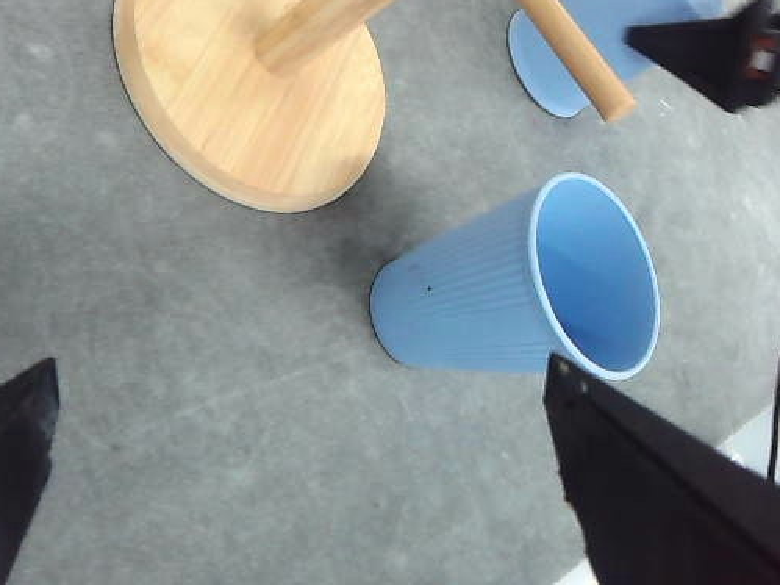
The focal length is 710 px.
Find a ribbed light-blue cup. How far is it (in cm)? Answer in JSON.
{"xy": [544, 299], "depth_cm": 25.3}
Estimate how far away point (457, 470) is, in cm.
35.9
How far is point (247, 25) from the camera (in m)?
0.346
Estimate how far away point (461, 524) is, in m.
0.351
